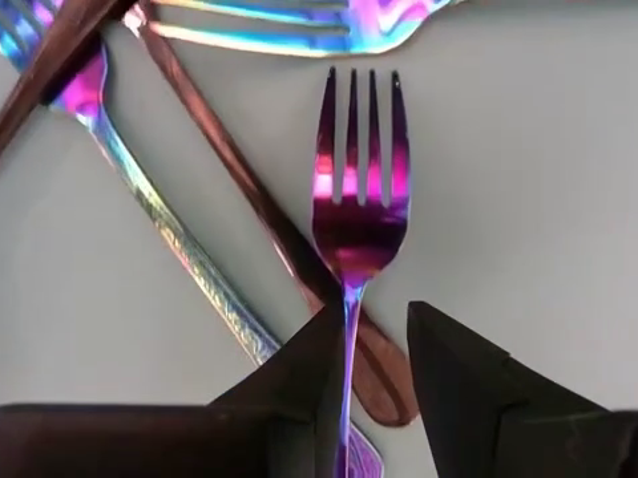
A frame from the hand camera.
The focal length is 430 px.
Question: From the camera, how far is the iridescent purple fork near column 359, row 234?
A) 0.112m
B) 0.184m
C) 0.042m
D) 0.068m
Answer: A

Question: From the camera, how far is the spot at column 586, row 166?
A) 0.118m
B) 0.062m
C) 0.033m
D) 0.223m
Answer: A

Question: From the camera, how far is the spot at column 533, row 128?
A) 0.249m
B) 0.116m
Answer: B

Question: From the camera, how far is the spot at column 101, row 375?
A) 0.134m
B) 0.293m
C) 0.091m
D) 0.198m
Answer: A

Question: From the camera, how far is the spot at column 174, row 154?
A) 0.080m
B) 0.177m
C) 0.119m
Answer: C

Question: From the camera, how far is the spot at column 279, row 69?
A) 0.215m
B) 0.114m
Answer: B

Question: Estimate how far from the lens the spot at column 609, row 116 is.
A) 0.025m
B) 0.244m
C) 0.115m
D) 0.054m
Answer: C

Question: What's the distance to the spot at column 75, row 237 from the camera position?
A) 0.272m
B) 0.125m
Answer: B

